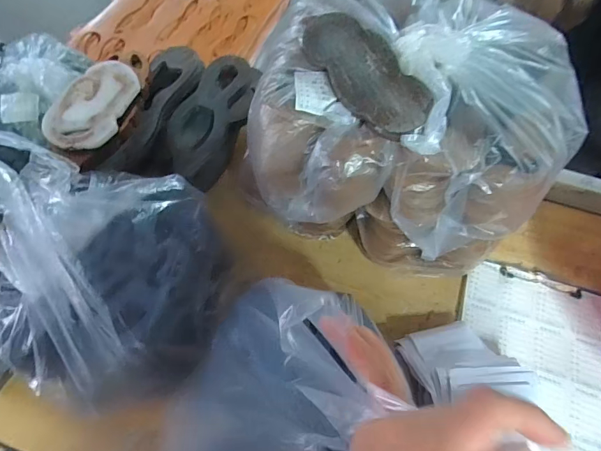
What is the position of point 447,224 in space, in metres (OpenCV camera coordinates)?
(0.184, -0.001, 0.489)

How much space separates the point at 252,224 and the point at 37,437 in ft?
1.31

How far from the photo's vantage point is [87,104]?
564 millimetres

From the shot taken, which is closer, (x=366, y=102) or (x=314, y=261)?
(x=366, y=102)

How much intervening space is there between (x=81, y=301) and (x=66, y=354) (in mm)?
57

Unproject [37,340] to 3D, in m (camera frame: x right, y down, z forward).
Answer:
(-0.279, 0.122, 0.421)

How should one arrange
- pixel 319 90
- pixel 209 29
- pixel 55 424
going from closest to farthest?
pixel 319 90 → pixel 55 424 → pixel 209 29

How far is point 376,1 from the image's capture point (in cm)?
49.6

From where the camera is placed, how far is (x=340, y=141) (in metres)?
0.44

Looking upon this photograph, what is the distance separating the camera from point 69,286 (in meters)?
0.42

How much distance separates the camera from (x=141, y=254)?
0.46 meters

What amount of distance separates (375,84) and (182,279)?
320mm

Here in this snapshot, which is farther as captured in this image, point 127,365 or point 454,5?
point 454,5

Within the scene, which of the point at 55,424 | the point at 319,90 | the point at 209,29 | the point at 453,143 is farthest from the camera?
the point at 209,29

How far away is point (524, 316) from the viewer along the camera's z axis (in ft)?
1.89

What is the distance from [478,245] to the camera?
514 millimetres

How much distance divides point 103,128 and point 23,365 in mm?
311

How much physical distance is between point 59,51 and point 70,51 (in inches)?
0.82

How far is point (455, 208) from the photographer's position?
1.580ft

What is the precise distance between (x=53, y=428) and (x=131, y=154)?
1.306 ft

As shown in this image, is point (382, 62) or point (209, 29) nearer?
point (382, 62)

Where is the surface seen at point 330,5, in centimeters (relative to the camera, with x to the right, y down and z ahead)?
(4.0, -29.0, 51.7)

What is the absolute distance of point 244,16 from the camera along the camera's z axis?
4.885 ft
